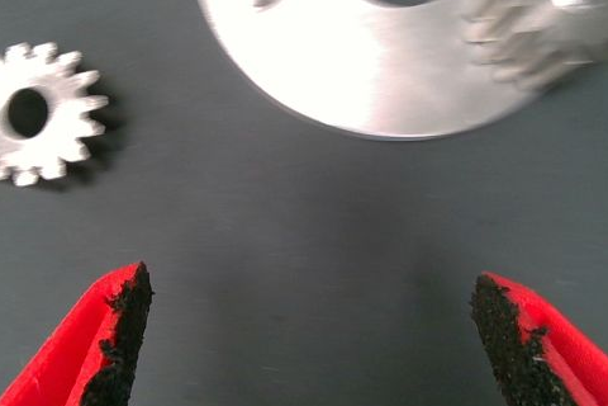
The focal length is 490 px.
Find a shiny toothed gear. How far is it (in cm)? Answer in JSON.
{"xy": [25, 160], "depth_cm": 14.5}
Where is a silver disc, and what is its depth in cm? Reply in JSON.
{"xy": [366, 66], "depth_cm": 15.7}
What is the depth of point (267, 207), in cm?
15.6
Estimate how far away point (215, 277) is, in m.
0.153
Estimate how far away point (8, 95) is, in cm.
14.7
